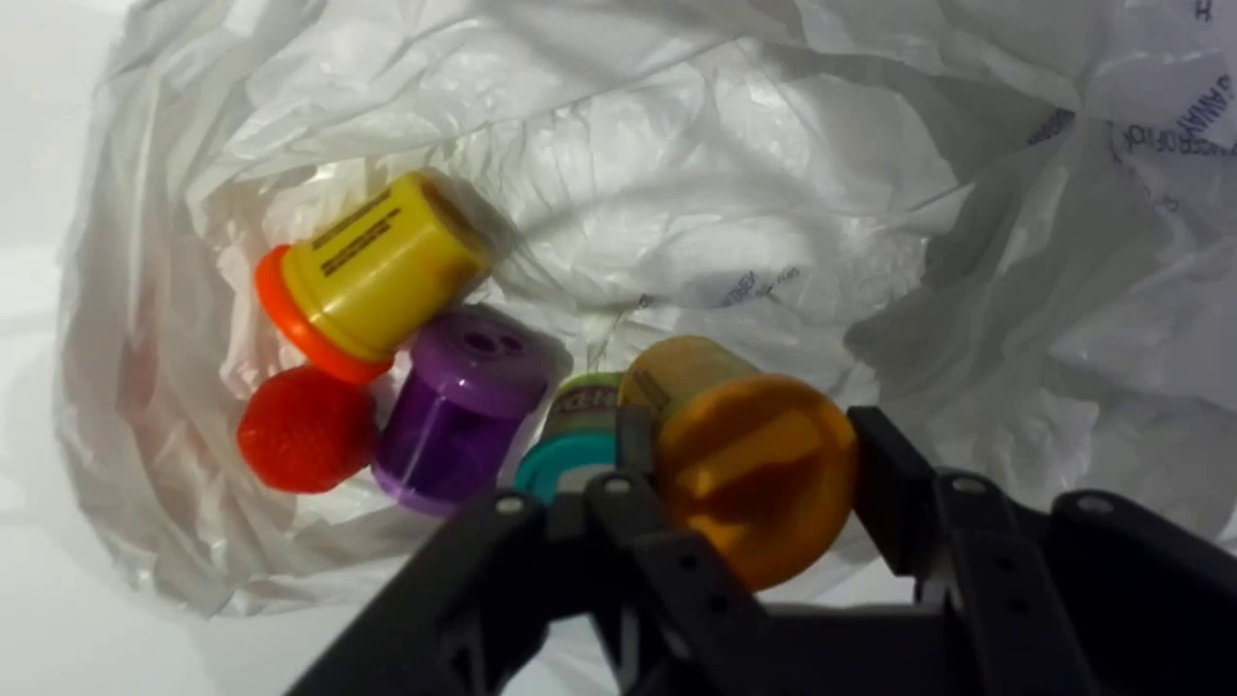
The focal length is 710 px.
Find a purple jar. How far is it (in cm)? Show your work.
Location: (449, 425)
Opposite edges: (397, 499), (513, 320)
Size in pixels = sqrt((513 - 397)^2 + (499 - 320)^2) = 213 px
True size ≈ 7.1 cm
Distance = focal length * true size / size in pixels = 710 * 7.1 / 213 = 23.7 cm
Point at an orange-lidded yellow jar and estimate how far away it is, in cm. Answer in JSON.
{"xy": [763, 482], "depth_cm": 15.2}
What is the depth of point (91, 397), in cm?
20.5
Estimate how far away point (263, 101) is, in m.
0.207
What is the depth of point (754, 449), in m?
0.151
